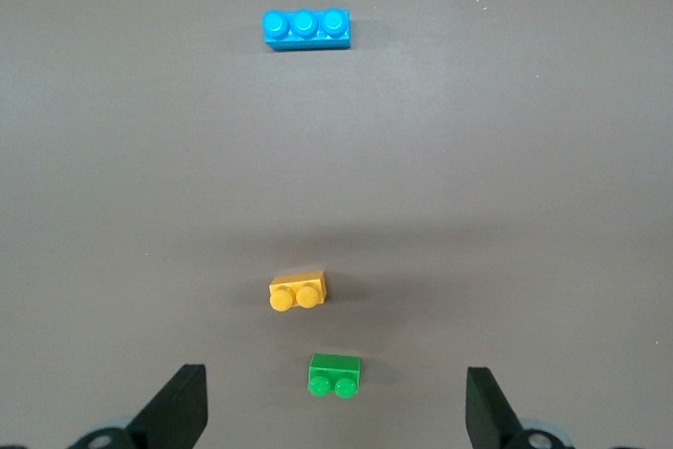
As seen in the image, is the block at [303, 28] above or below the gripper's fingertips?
Above

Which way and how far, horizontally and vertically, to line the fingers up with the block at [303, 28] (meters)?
Left: 0.057 m and up: 0.225 m

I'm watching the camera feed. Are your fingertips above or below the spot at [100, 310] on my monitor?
Below

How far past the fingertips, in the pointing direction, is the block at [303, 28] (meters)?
0.320 m

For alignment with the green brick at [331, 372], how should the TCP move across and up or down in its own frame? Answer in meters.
Left: 0.033 m and down: 0.170 m

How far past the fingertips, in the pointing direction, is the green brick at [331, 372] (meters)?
0.362 m

